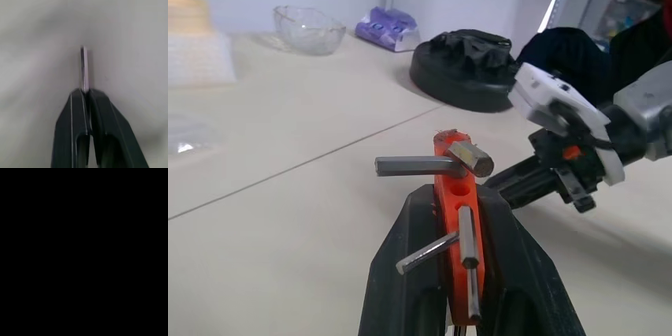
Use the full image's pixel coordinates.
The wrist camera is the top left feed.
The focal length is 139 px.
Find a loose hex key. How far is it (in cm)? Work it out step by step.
Location: (83, 70)
Edge pixels: (83, 45), (85, 92)
Size in the image = √((85 - 83)² + (92 - 45)²) = 47 px
Actual size ≈ 3.5 cm
Distance from the camera = focal length · actual size / size in the image = 139 · 3.5 / 47 = 10.4 cm
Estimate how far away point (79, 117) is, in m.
0.065
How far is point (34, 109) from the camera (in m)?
0.095
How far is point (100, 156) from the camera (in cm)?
6.6
